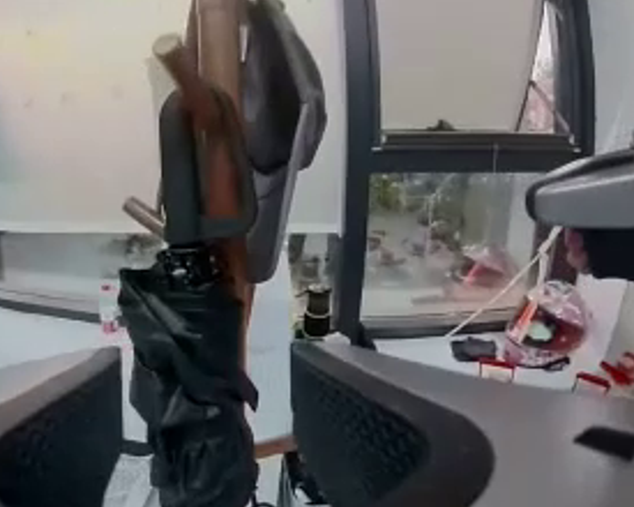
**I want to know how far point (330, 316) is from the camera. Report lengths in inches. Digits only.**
52.4

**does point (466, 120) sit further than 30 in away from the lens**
Yes

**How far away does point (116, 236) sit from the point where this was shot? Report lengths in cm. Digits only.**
125.8

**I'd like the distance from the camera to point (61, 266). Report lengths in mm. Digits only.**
1290

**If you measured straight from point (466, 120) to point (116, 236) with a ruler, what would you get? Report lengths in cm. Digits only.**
146.8

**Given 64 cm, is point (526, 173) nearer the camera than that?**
No

